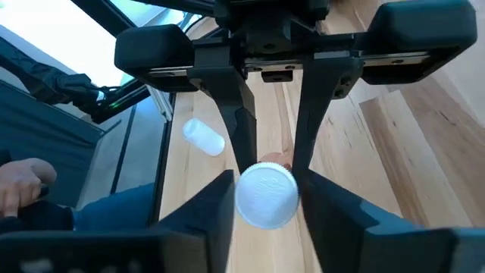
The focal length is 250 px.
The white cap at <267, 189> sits 0.6cm from the gripper's fingertips.
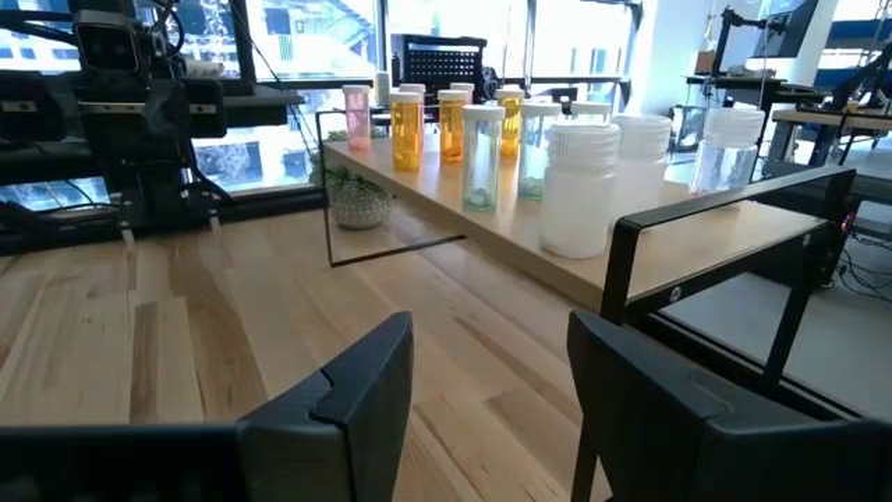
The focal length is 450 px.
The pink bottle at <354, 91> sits 38.9cm from the gripper's fingertips.
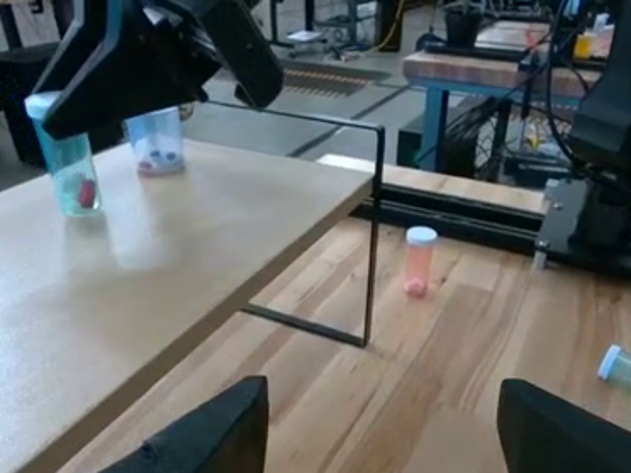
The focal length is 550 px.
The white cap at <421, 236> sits 40.5cm from the gripper's fingertips.
